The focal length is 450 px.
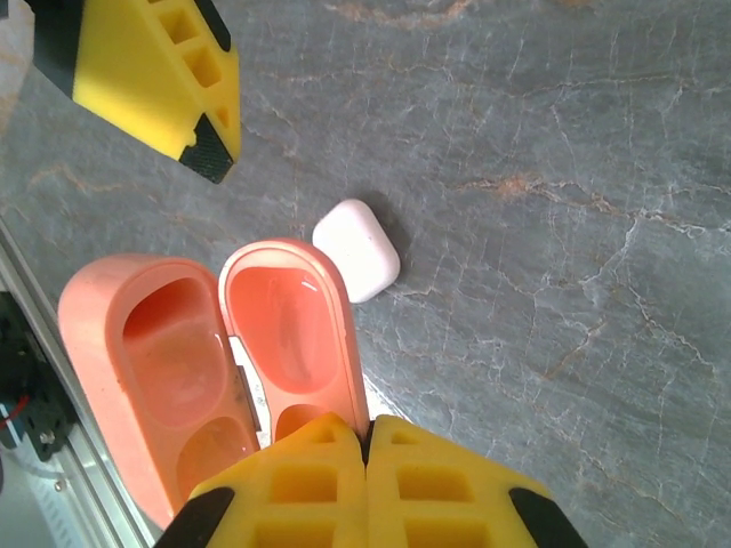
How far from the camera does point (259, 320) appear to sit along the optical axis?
80mm

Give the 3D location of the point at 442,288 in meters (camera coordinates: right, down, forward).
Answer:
(0.042, 0.010, 0.257)

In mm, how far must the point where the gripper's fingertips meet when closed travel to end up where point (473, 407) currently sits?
168

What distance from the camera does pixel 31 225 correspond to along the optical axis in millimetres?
494

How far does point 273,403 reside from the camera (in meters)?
0.083

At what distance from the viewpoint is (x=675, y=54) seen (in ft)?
0.675

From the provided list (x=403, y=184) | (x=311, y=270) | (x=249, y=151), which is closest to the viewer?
(x=311, y=270)

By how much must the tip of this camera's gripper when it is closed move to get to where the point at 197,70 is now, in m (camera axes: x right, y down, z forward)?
(-0.051, -0.093, 0.035)

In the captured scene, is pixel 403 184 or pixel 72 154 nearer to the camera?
pixel 403 184

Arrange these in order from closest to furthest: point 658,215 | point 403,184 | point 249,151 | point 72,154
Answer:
point 658,215, point 403,184, point 249,151, point 72,154

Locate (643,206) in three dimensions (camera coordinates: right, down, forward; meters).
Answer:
(0.130, -0.030, 0.210)

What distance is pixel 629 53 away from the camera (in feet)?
0.706

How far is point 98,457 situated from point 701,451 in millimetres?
464

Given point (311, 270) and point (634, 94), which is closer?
point (311, 270)

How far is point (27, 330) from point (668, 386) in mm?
585

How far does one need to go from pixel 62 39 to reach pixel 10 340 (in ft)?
1.601

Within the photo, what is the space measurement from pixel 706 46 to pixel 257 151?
0.270 m

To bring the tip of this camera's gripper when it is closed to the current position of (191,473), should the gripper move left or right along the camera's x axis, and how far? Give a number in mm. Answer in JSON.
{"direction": "left", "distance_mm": 33}

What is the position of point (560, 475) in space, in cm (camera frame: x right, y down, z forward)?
(9.6, 10.4, 22.3)

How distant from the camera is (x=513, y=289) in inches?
9.37

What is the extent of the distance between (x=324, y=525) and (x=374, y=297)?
224mm

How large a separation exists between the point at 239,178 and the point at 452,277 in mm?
185

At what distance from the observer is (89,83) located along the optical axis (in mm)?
130

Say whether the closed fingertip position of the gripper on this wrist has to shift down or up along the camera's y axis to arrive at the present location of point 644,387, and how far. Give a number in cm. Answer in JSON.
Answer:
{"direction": "down", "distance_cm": 2.0}

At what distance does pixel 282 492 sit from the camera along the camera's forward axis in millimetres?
70

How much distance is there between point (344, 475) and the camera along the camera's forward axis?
6.7cm
